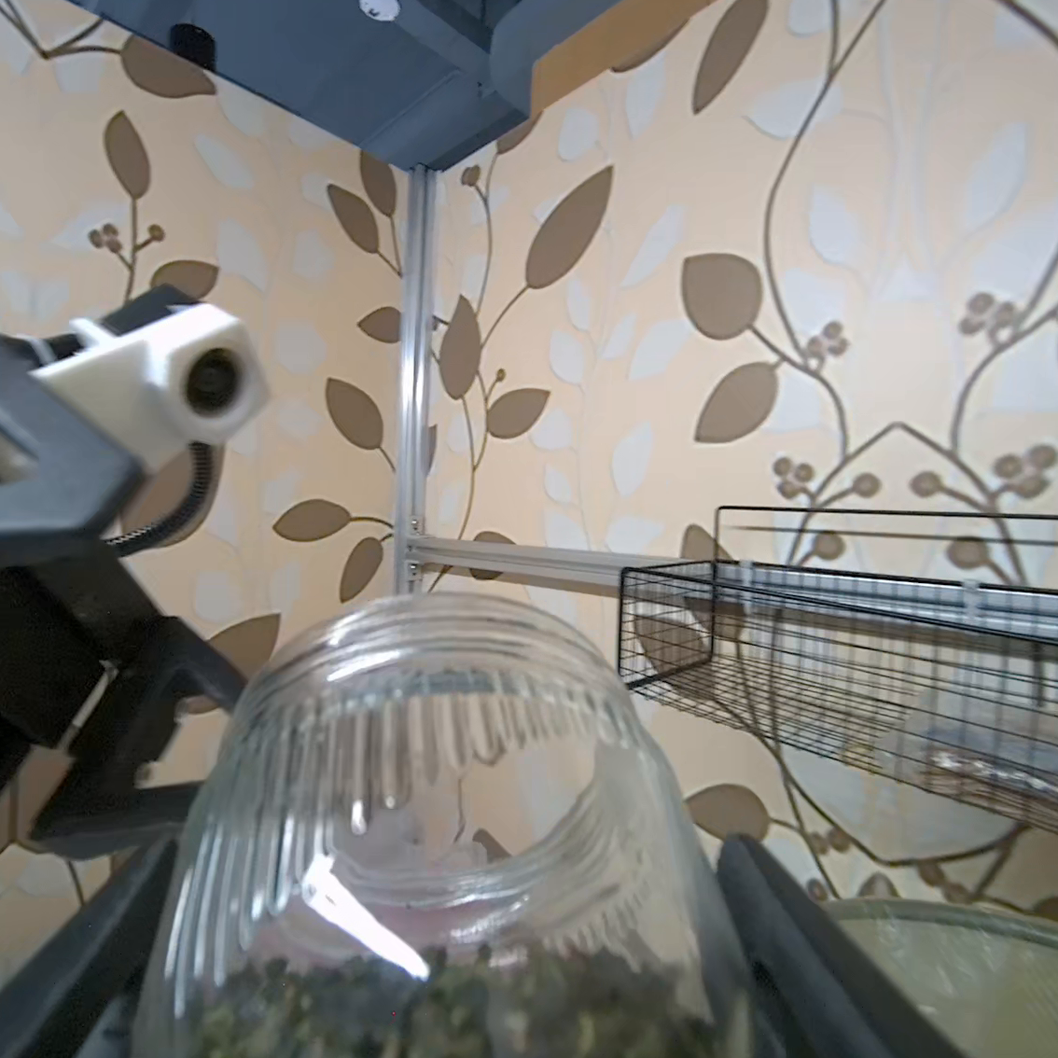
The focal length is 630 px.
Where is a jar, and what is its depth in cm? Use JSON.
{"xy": [449, 908], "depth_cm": 7.7}
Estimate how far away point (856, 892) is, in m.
0.501
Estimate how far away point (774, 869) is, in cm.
8.7
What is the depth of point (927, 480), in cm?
47.8
